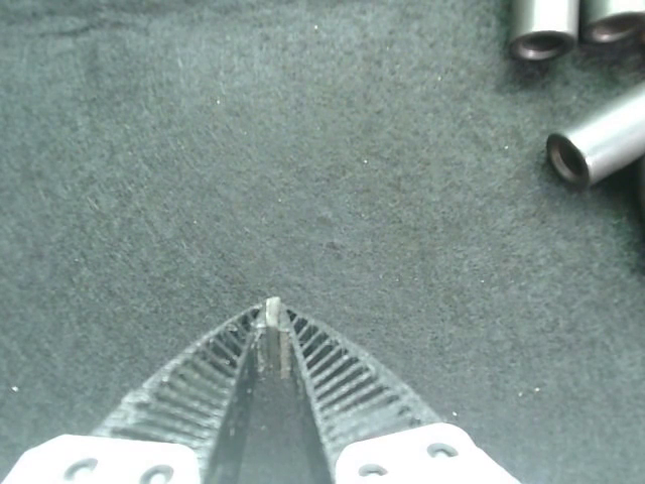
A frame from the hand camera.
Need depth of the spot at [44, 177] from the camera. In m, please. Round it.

The spot at [44, 177] sits about 0.15 metres away.

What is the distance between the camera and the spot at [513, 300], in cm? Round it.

The spot at [513, 300] sits about 14 centimetres away.

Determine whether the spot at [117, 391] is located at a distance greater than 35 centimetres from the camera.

no

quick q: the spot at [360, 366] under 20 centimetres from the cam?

yes

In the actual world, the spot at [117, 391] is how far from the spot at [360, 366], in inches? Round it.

approx 3 inches

